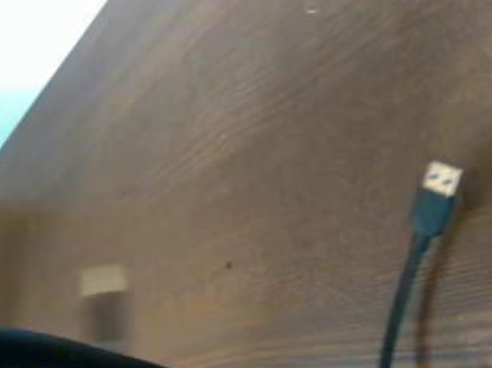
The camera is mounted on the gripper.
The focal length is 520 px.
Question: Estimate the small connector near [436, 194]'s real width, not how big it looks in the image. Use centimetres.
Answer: 1.6 centimetres.

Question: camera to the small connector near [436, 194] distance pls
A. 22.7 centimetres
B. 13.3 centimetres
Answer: A.

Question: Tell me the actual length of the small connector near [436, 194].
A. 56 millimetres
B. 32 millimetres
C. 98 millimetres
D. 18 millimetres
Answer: B.

